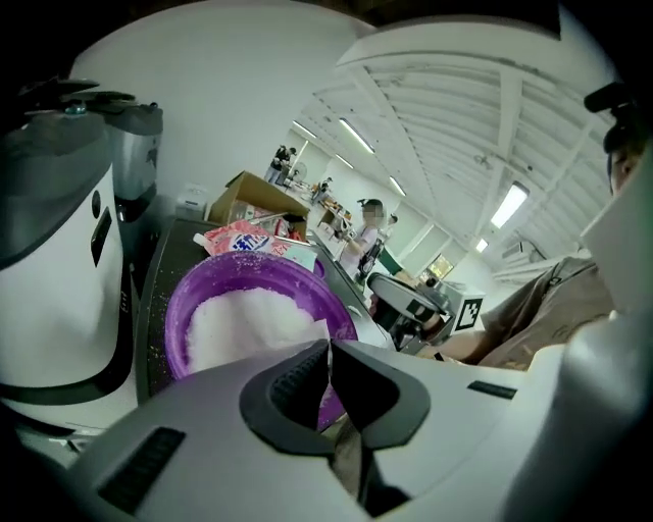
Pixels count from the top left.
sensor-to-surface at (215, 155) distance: 0.81 metres
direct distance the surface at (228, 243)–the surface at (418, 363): 0.39 metres
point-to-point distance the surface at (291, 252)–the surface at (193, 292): 0.28 metres
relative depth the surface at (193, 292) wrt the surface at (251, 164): -0.93 metres
